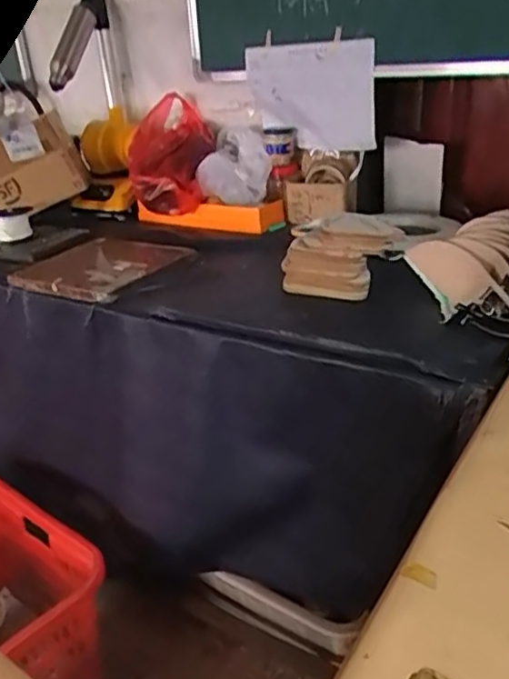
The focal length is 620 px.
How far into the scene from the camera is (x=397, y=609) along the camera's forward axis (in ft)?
1.292

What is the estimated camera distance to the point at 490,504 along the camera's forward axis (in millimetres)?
478

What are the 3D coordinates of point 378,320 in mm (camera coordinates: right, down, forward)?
(175, -27, 867)

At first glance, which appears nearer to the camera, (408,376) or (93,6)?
(408,376)

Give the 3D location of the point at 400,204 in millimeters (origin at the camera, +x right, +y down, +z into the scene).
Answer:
(329, -303, 1401)

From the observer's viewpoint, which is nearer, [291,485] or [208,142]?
[291,485]

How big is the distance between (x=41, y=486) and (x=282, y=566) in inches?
22.75

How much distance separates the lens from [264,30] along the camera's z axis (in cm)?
127.8

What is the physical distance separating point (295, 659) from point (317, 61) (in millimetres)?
1171

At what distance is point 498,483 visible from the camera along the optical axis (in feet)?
1.647

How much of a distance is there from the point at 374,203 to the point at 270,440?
2.150 feet

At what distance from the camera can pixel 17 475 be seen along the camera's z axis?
1.296 metres

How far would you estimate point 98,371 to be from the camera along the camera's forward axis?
104.3 cm

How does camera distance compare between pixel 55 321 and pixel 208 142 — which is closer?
pixel 55 321

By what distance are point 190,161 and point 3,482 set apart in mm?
813

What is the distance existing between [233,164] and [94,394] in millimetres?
612

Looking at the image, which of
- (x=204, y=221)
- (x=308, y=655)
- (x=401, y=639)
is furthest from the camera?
(x=204, y=221)

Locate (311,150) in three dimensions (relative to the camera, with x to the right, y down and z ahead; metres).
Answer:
(0.122, -0.405, 1.340)

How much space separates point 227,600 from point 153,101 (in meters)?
1.177

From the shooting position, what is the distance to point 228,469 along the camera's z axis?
0.962m

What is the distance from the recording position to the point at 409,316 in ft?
2.788

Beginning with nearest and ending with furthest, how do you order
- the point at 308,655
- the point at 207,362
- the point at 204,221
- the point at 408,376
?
the point at 408,376 < the point at 207,362 < the point at 308,655 < the point at 204,221

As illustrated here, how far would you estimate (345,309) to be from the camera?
90.8 centimetres
